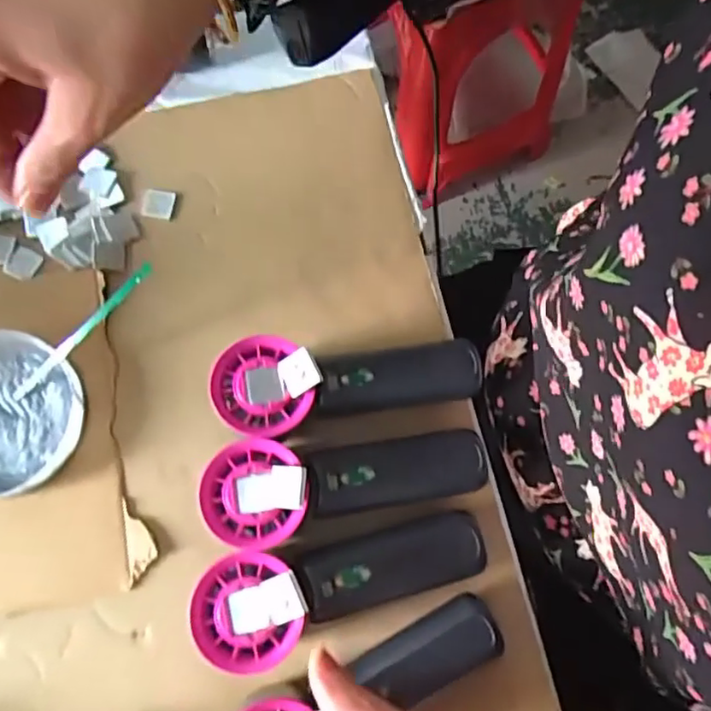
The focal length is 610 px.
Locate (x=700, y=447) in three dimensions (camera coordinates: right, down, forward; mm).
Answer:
(106, 28, 187)

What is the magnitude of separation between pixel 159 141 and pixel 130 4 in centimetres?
21.3

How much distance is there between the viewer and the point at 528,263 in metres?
0.430

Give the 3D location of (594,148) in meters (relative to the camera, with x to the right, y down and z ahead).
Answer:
(0.489, -0.424, 1.247)

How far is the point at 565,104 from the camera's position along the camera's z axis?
4.466 ft

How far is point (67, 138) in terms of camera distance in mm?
258

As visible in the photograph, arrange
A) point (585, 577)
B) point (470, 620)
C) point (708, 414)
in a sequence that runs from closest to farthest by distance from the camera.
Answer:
point (708, 414)
point (470, 620)
point (585, 577)

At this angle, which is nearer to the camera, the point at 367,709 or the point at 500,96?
the point at 367,709

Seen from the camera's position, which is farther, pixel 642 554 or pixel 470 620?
pixel 470 620

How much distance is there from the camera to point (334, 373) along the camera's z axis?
35.3cm

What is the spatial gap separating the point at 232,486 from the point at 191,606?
61 mm

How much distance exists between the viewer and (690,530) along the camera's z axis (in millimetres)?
195

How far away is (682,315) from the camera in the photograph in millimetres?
187

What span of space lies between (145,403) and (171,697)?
0.556 feet

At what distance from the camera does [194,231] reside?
1.392 feet

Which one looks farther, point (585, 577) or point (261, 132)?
point (261, 132)

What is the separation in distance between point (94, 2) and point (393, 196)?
0.796 ft

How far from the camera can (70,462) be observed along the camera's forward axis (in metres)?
0.371

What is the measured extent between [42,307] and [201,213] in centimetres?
12.2

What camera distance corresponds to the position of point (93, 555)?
0.359 metres

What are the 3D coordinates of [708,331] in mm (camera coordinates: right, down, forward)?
(106, -7, 183)

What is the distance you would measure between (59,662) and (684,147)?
39.2cm

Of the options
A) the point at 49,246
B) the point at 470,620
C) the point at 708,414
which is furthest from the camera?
the point at 49,246
